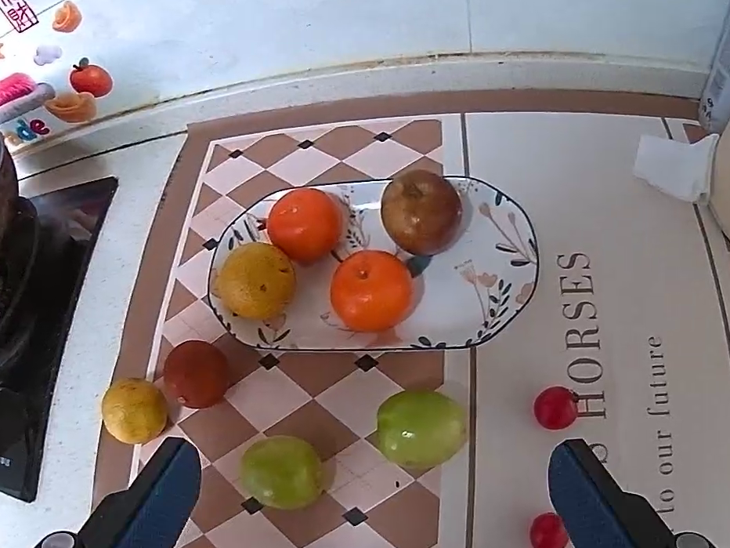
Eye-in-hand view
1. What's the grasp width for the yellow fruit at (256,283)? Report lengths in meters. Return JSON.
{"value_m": 0.061}
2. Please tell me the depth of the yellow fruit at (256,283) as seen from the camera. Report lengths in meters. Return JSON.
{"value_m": 0.360}
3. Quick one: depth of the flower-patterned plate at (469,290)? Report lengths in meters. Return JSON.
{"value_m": 0.384}
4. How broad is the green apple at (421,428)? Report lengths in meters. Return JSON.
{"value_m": 0.060}
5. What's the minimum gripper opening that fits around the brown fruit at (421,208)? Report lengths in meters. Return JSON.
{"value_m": 0.062}
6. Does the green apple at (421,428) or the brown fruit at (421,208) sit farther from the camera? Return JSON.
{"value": "brown fruit"}
